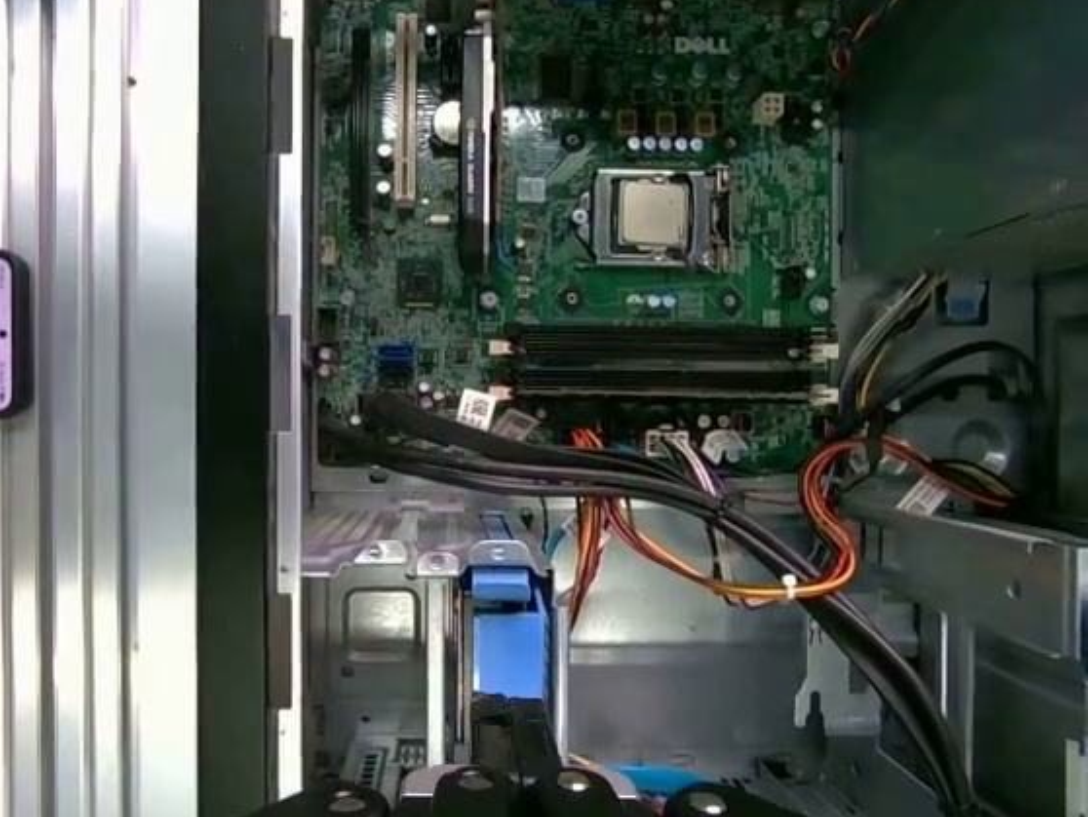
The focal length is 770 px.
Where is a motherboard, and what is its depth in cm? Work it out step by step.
Location: (574, 158)
Edges: (314, 206), (833, 211)
Apparent size = √((833 − 314)² + (211 − 206)²) = 519 px
Physical size ≈ 24.6 cm
Depth = focal length × physical size ÷ apparent size = 770 × 24.6 ÷ 519 = 36.5 cm
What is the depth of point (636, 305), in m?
0.36
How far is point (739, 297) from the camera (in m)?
0.36
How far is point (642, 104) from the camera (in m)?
0.36
